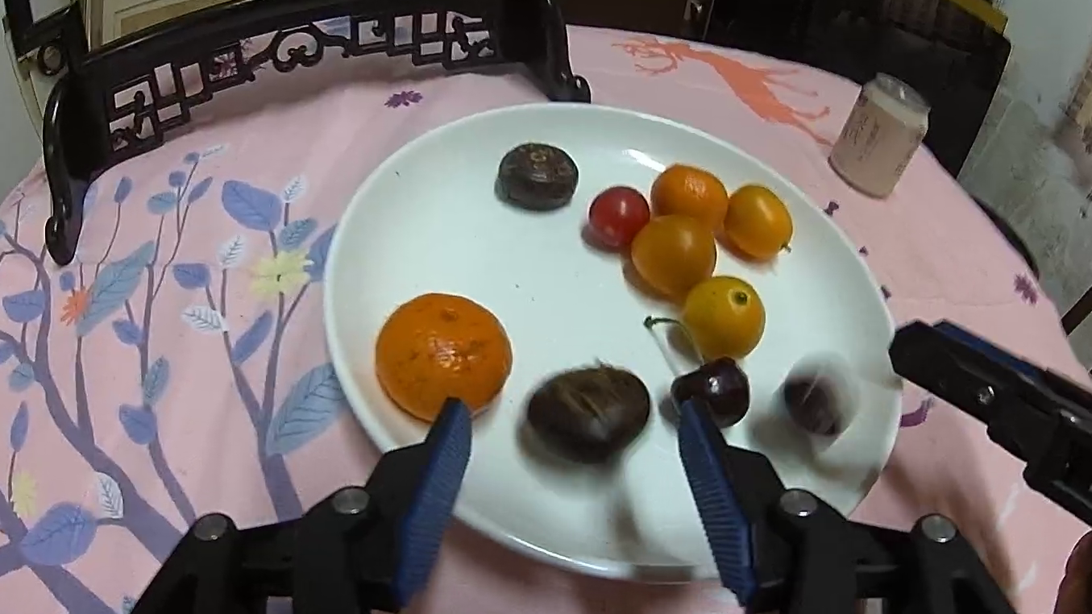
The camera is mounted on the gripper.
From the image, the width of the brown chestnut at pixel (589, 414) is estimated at 4 centimeters.
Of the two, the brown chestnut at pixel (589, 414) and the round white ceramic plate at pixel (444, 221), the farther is the round white ceramic plate.
